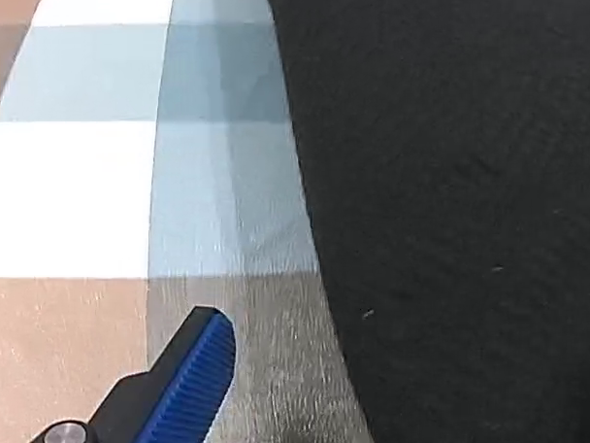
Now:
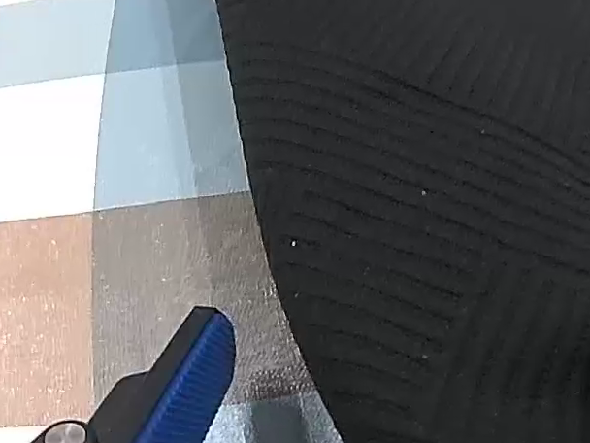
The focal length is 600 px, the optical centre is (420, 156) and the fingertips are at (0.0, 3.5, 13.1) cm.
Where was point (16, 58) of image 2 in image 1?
[61, 90]
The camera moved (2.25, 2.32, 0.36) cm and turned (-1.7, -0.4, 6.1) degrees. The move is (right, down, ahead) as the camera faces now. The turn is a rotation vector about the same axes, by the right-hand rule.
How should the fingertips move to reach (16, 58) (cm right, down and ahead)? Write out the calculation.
Match in image 1: (61, 90)
Lens distortion: too large to triangulate
Depth by eye ≈ 20.6 cm
Right of the camera ≈ -16.8 cm
Down from the camera ≈ -4.1 cm
Offset = (right, down, depth) − fingertips = (-16.8, -4.1, 20.6) − (0.0, 3.5, 13.1) = (-16.8, -7.6, 7.5) cm
If I closed now, would that point be between the fingertips? no
